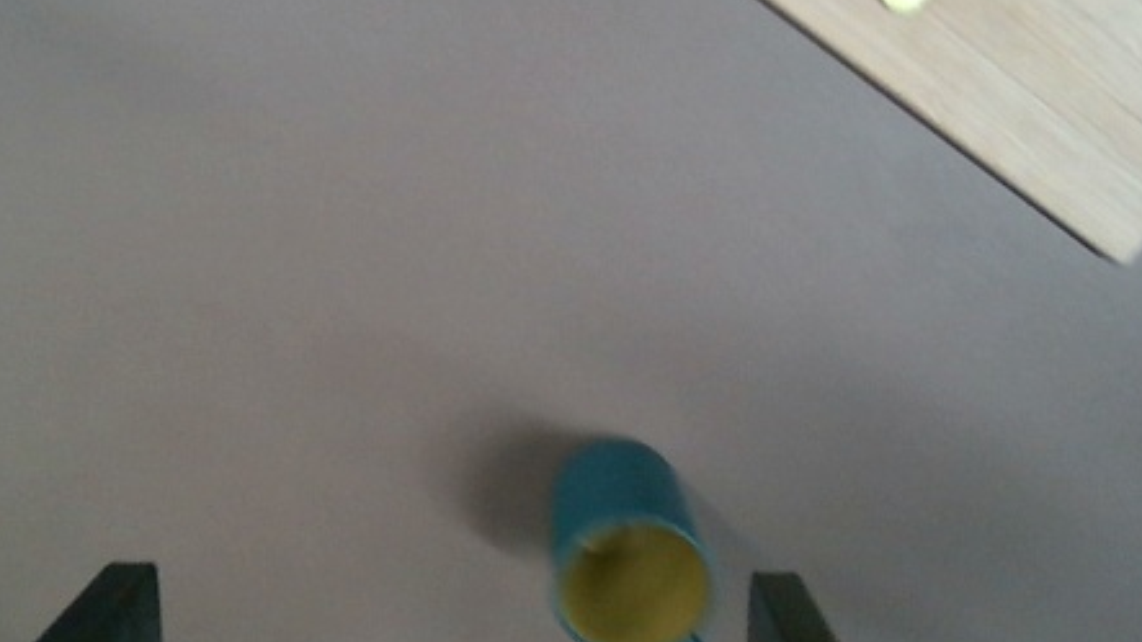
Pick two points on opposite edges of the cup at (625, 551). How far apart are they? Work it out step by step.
Real size ≈ 8.0 cm
Endpoints: (552, 551), (705, 551)
Apparent size = 705 − 552 = 153 px
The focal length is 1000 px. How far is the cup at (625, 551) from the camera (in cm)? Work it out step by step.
Distance = focal length × real size ÷ apparent size = 1000 × 8.0 ÷ 153 = 52.3 cm
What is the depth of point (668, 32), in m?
0.522
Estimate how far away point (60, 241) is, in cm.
54.7
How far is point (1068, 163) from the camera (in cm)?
53.0
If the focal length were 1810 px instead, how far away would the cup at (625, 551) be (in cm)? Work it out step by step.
Distance = focal length × real size ÷ apparent size = 1810 × 8.0 ÷ 153 = 94.6 cm
